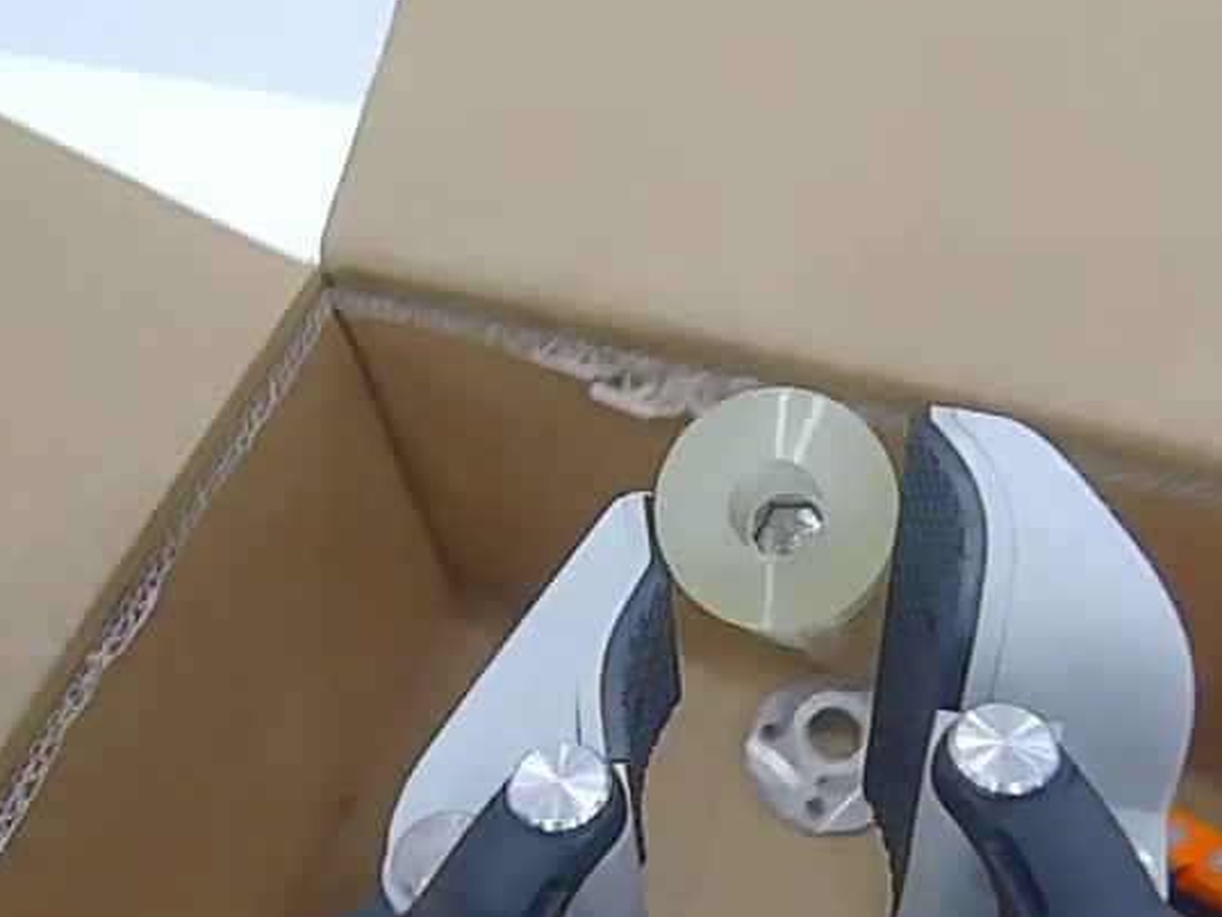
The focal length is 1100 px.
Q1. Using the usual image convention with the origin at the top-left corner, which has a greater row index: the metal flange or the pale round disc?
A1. The metal flange

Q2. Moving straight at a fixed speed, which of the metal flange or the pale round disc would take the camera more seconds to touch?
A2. The metal flange

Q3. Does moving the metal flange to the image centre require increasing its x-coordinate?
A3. No

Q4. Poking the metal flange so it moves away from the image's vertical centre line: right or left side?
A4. Left

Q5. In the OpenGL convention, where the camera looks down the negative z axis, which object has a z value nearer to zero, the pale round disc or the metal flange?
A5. The pale round disc

